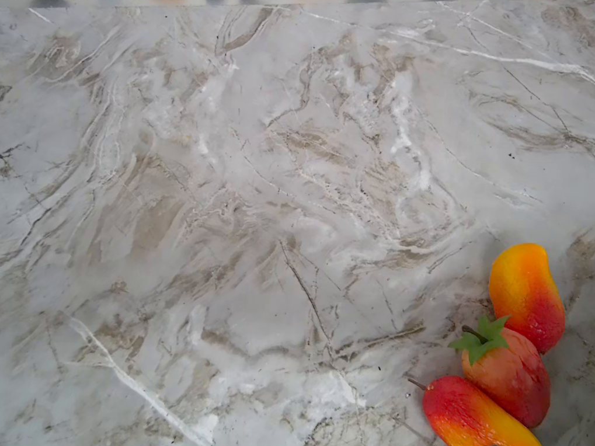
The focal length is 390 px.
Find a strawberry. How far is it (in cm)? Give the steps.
Pixel: (501, 361)
Edges: (484, 391), (533, 344)
Apparent size = sqrt((533 - 484)^2 + (391 - 344)^2) = 68 px
Physical size ≈ 4.7 cm
Distance = focal length * physical size / apparent size = 390 * 4.7 / 68 = 27.0 cm
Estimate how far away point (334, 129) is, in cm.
39.7
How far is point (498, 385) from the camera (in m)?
0.272
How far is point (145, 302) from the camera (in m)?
0.319
